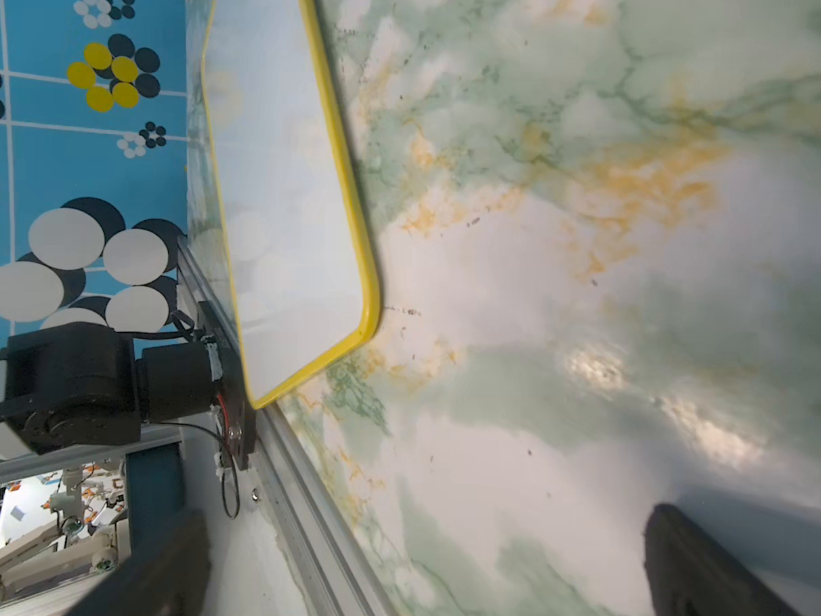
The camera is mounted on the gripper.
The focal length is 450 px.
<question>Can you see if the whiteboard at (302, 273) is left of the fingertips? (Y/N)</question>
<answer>Y</answer>
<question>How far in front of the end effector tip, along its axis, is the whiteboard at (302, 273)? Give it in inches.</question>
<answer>Something like 5.8 inches.</answer>
